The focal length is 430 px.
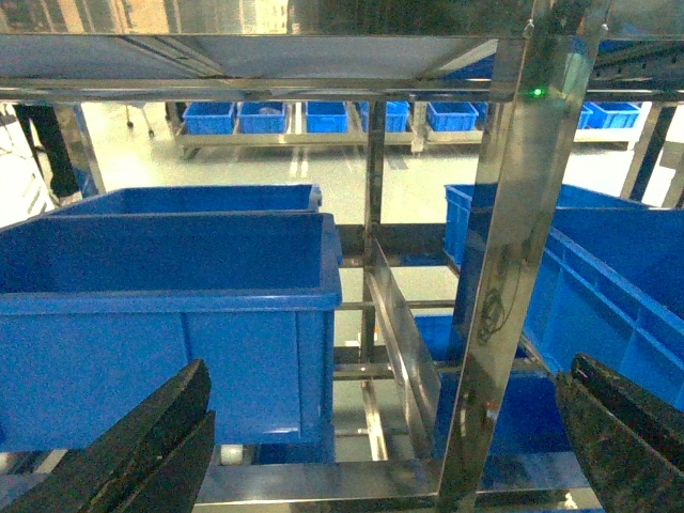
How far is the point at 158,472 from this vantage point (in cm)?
8.1

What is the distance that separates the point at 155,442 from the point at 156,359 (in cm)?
35.7

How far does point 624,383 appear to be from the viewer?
8.9 centimetres

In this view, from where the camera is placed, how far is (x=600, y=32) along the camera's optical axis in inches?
7.87

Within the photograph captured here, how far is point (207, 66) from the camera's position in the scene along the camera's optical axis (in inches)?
15.38

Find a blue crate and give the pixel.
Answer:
(172, 289)

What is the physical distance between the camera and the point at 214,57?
32.7cm

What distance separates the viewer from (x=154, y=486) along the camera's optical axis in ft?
0.260

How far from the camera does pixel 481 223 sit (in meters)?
0.274

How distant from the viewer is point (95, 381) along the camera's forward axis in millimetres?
412

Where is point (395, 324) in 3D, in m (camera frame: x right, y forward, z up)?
(0.071, 0.703, -0.091)

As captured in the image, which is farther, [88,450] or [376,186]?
[376,186]

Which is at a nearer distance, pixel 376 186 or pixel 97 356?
pixel 97 356

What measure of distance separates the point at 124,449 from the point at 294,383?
0.354 metres

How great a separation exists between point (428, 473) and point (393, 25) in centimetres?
39.8

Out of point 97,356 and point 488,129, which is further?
point 97,356

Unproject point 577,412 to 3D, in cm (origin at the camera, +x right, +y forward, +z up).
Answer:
(5.0, 9.5, -3.2)
